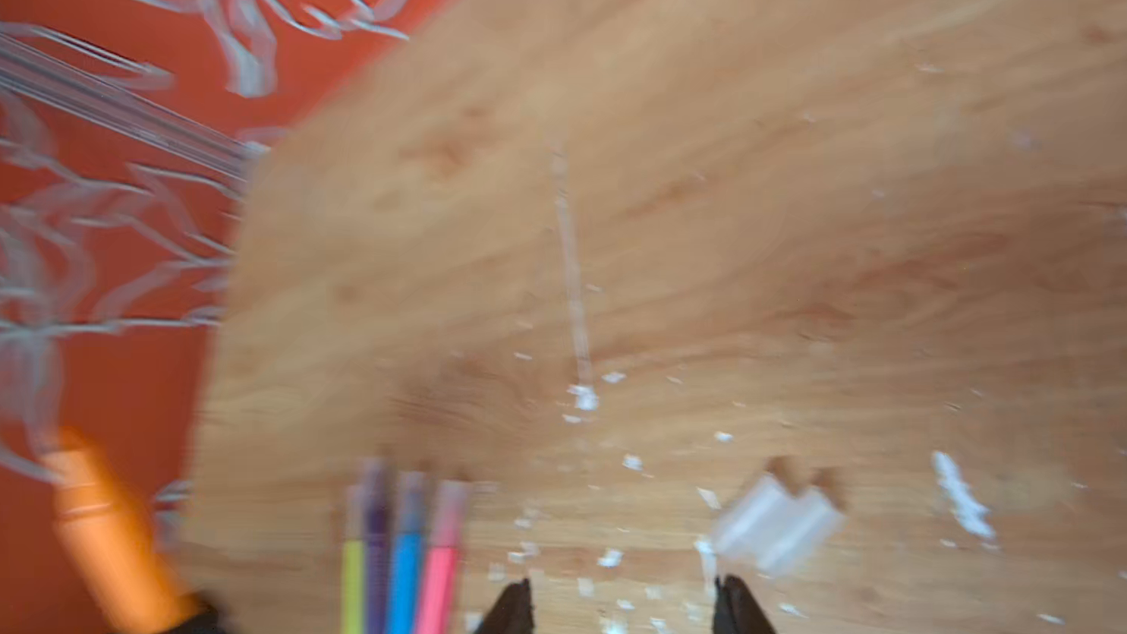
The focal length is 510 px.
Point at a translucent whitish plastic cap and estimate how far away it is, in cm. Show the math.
Position in the image: (770, 526)
Endpoints: (740, 558), (815, 487)
Apparent size = √((815 − 740)² + (558 − 487)²) = 103 px
Actual size ≈ 4.3 cm
Depth = focal length × actual size ÷ apparent size = 510 × 4.3 ÷ 103 = 21.3 cm
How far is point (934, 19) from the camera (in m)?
0.223
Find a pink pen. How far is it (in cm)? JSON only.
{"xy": [431, 624], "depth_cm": 29.6}
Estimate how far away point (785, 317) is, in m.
0.230
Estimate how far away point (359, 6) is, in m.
0.513
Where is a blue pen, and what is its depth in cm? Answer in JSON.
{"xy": [410, 482], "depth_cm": 33.6}
